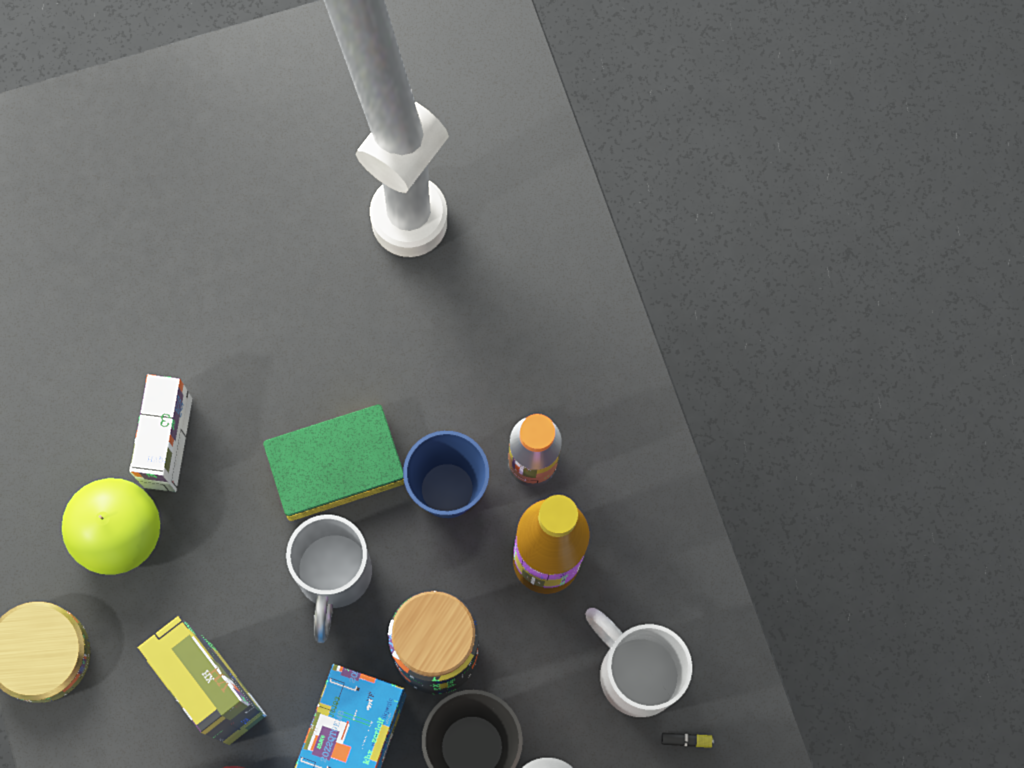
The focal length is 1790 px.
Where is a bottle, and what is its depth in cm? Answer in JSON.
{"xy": [534, 450], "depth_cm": 152.0}
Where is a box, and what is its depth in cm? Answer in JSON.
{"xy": [161, 433], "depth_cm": 156.2}
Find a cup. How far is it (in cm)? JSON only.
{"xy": [446, 473], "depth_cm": 162.9}
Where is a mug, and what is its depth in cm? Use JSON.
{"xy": [641, 666], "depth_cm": 158.9}
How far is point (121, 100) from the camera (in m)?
1.718
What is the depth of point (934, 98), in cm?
241.8
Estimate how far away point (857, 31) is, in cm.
244.0
